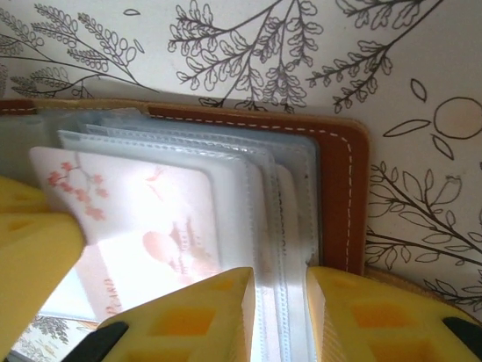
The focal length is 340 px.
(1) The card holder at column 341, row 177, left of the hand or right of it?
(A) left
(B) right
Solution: (B)
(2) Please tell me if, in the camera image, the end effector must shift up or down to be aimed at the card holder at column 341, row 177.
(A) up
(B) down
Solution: (A)
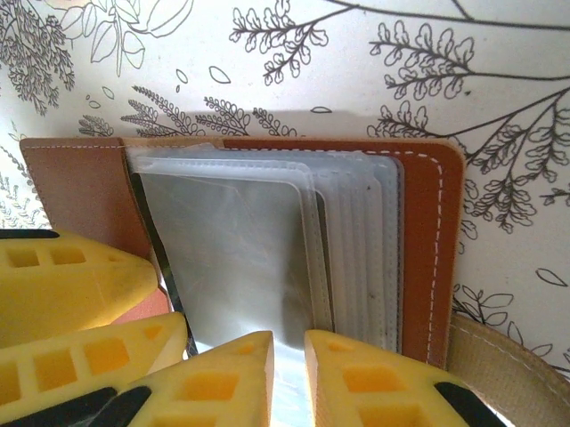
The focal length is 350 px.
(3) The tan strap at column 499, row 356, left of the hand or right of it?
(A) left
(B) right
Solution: (B)
